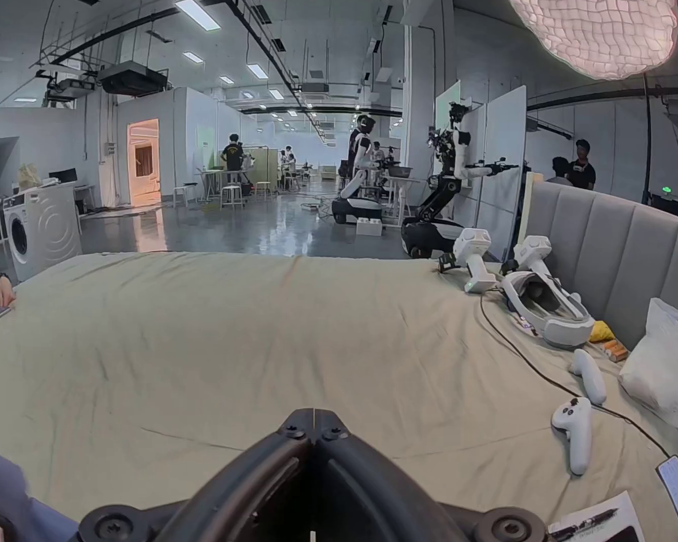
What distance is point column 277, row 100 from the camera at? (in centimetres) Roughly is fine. 644 centimetres.
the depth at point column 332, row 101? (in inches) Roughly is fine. 258 inches.
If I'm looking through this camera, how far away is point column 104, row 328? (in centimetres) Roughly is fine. 47 centimetres.
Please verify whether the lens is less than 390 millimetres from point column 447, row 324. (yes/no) No.
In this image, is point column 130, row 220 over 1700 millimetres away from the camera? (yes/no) Yes.
